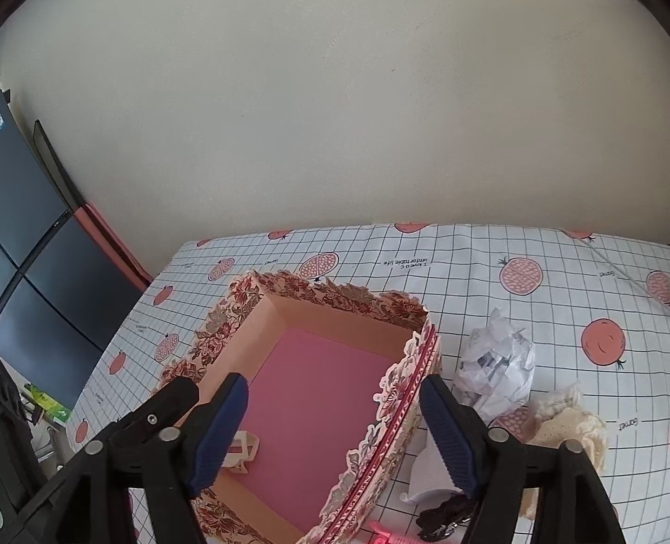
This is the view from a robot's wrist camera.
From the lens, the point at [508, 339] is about 8.4 inches away.
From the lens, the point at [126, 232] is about 45.9 inches away.
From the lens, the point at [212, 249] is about 27.4 inches away.
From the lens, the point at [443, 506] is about 6.2 inches away.
